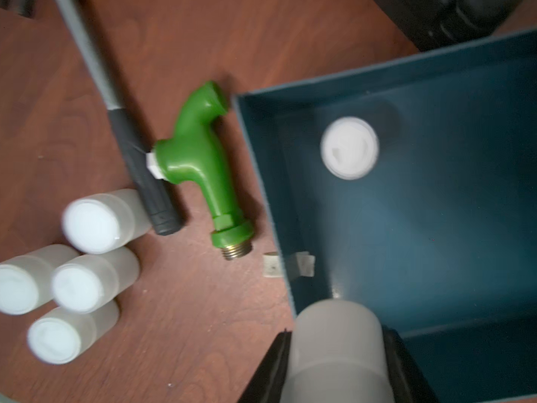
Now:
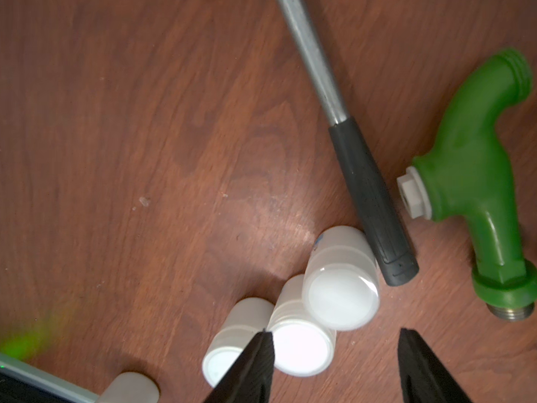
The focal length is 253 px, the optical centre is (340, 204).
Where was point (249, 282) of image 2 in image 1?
[57, 230]
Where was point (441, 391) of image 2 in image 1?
on the gripper
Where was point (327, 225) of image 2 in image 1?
[117, 187]
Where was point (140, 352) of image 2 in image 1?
out of view
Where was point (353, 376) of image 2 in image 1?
[146, 325]
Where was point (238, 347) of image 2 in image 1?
[15, 265]
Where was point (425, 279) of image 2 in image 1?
[196, 239]
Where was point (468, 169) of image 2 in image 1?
[188, 147]
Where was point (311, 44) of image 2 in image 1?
[95, 60]
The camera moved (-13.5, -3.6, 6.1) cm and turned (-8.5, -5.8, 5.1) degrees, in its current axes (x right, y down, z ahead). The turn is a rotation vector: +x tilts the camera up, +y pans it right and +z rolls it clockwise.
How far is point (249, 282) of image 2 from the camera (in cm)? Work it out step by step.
Same point in image 1: (57, 230)
Lens distortion: small, but non-square pixels can throw off triangulation
Depth ≈ 14.8 cm
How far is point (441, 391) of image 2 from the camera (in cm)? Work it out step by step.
Same point in image 1: it moves with the camera, so can't triangulate
Depth ≈ 6.9 cm
